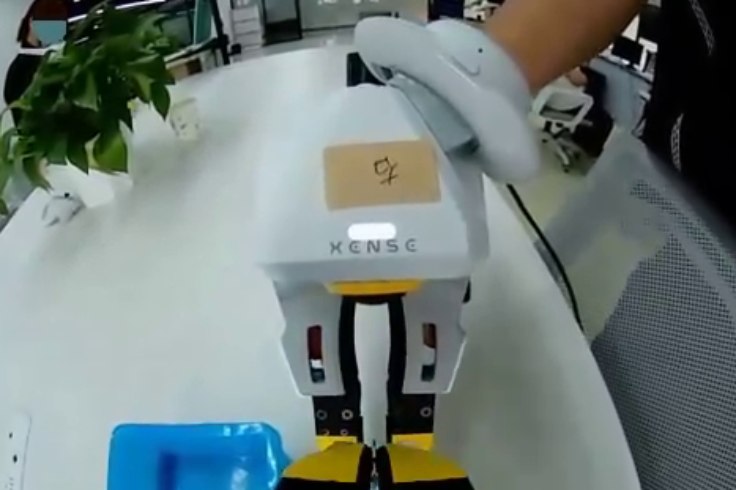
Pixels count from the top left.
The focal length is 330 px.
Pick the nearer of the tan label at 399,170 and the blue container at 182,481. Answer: The tan label.
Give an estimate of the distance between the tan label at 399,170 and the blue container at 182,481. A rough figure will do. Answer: 24 cm.
